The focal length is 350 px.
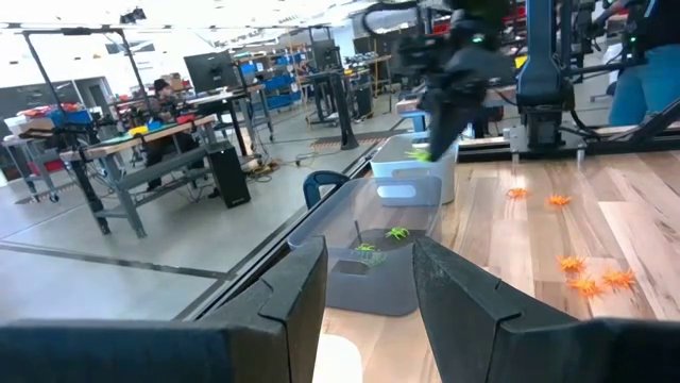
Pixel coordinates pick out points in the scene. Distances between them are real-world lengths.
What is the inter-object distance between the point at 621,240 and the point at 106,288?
9.330 ft

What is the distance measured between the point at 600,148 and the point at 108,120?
3.601 m

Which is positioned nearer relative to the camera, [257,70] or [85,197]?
[85,197]

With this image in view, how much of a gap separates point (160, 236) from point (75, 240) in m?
1.098

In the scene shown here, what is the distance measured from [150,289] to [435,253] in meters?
2.569

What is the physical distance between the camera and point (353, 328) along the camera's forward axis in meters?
0.343

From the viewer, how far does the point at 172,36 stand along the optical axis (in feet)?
14.534

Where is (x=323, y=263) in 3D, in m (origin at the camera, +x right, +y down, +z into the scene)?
(-0.005, 0.018, 0.090)

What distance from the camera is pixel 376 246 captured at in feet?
1.574

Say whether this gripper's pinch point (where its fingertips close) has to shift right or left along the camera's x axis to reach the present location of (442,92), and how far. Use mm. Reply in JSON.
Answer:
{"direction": "right", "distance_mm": 97}

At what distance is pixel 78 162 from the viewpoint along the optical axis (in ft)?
10.183

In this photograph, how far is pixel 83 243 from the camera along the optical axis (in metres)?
3.292

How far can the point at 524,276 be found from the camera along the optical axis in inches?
14.32

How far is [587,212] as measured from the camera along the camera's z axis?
0.453 meters

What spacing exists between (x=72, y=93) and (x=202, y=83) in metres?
1.312

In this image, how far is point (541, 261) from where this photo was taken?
0.380m

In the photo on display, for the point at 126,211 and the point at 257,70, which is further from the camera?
the point at 257,70

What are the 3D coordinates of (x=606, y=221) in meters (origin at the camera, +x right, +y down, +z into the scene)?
(0.329, 0.034, 0.424)

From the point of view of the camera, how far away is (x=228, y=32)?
4.709 metres

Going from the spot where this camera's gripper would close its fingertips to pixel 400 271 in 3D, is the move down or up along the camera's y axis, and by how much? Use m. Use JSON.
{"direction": "down", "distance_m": 0.053}

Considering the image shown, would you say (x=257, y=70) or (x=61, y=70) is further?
(x=257, y=70)

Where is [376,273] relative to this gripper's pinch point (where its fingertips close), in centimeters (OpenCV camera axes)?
(2.2, 5.6, 21.8)

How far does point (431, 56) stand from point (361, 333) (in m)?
0.300

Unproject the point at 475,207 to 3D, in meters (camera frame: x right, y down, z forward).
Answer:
(0.206, 0.020, 0.531)

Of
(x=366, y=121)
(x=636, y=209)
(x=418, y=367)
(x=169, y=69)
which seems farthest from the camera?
(x=366, y=121)

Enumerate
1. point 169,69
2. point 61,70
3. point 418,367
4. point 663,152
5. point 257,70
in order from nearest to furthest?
point 418,367
point 663,152
point 61,70
point 169,69
point 257,70

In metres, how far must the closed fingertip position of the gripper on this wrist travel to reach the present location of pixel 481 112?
0.329
